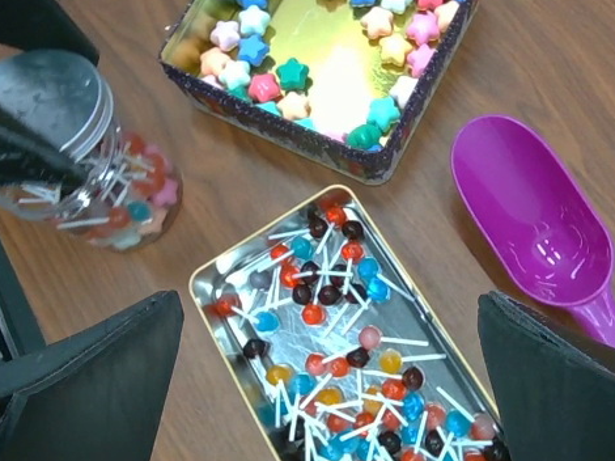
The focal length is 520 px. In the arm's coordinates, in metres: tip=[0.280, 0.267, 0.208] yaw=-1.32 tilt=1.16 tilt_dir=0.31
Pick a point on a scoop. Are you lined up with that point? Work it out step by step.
Scoop: pixel (527, 206)
Where the gripper would land if lowered vertically: (364, 346)
Error right in the image ~ 0.104 m
Error up in the image ~ 0.084 m
Image right, in the arm's axes = (cos(yaw), sin(yaw)) = (cos(-1.32), sin(-1.32)) = (0.248, -0.969)
Image up, in the arm's axes = (-sin(yaw), cos(yaw)) = (0.969, 0.248)
Move = error right * image right + error up * image up = 0.104 * (0.248, -0.969) + 0.084 * (0.969, 0.248) = (0.107, -0.080) m
Target = tip + move = (0.280, 0.267) + (0.107, -0.080) = (0.387, 0.187) m
Length of the move = sqrt(0.107**2 + (-0.080)**2) = 0.134 m
Lined up (within 0.02 m)? 0.134 >= 0.02, so no
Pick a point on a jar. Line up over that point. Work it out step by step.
Jar: pixel (127, 202)
Where the gripper would land if lowered vertically: (364, 346)
Error right in the image ~ -0.145 m
Error up in the image ~ 0.087 m
Image right, in the arm's axes = (cos(yaw), sin(yaw)) = (cos(-1.32), sin(-1.32)) = (0.248, -0.969)
Image up, in the arm's axes = (-sin(yaw), cos(yaw)) = (0.969, 0.248)
Move = error right * image right + error up * image up = -0.145 * (0.248, -0.969) + 0.087 * (0.969, 0.248) = (0.048, 0.162) m
Target = tip + move = (0.280, 0.267) + (0.048, 0.162) = (0.328, 0.429) m
Length of the move = sqrt(0.048**2 + 0.162**2) = 0.169 m
Lined up to begin with (within 0.02 m)? 0.169 >= 0.02, so no
